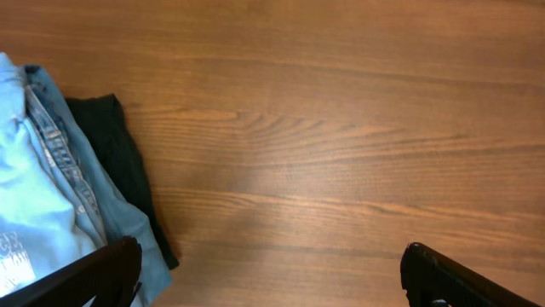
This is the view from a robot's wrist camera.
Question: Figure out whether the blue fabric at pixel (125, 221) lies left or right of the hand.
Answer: Left

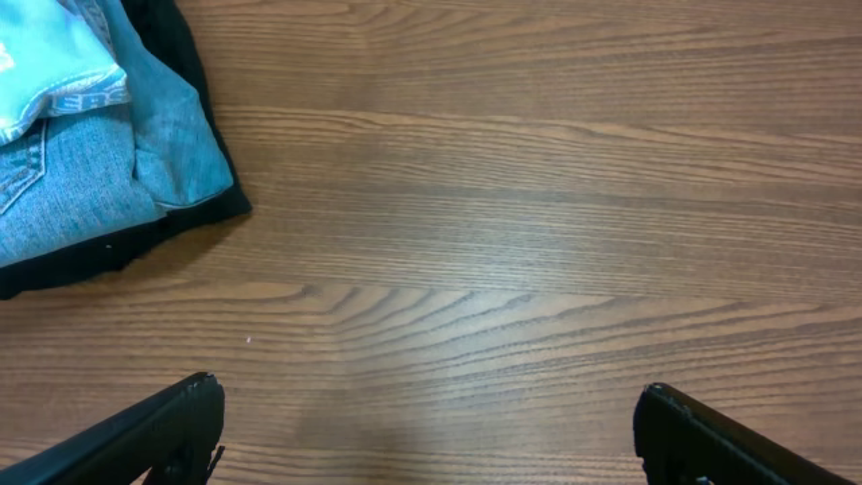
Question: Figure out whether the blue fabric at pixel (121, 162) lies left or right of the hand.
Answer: Left

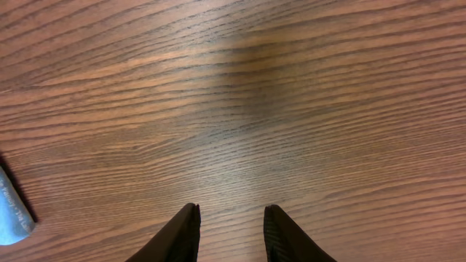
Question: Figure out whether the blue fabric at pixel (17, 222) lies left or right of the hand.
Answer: Left

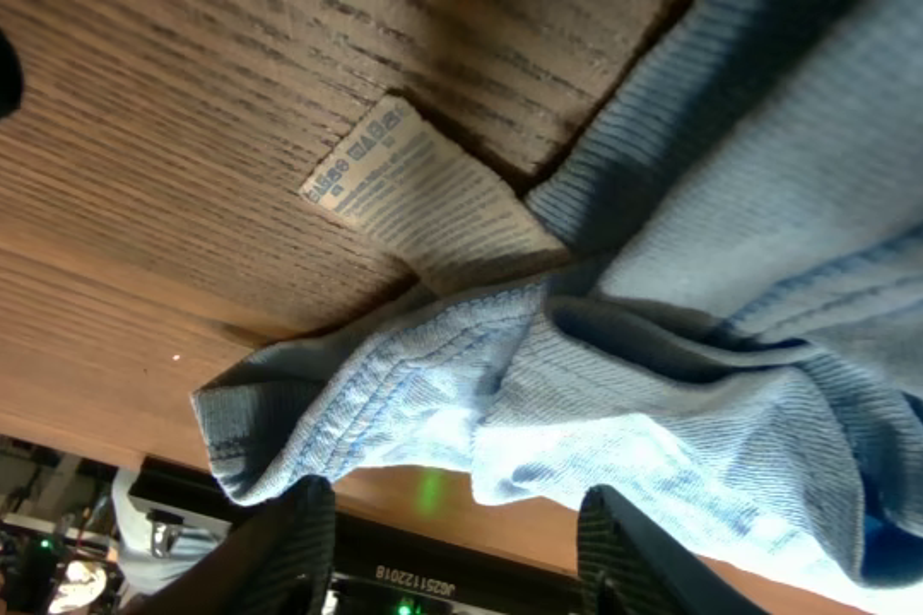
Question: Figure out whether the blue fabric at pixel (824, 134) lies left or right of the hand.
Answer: Right

